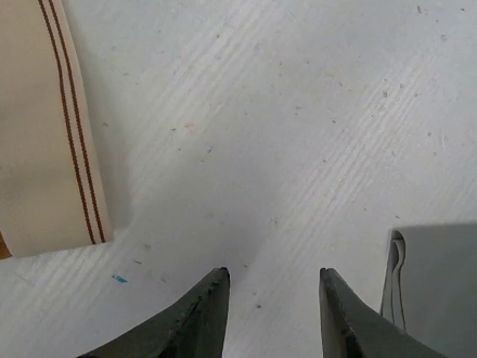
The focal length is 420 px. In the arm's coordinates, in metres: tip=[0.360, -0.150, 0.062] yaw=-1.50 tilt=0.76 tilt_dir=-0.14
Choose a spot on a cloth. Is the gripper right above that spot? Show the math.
Cloth: pixel (23, 180)
Spot straight below the gripper: (258, 244)
Gap right in the picture ≈ -0.087 m
Gap up in the picture ≈ 0.031 m
Picture right, in the arm's axes = (cos(yaw), sin(yaw)) = (cos(-1.50), sin(-1.50)) = (0.071, -0.997)
Picture up, in the arm's axes = (-sin(yaw), cos(yaw)) = (0.997, 0.071)
Move = gap right × picture right + gap up × picture up = -0.087 × (0.071, -0.997) + 0.031 × (0.997, 0.071) = (0.025, 0.089) m
Target = tip + move = (0.360, -0.150) + (0.025, 0.089) = (0.385, -0.061) m
Length of the move = √(0.025² + 0.089²) = 0.092 m
Lined up (within 0.02 m)? 0.092 ≥ 0.02, so no
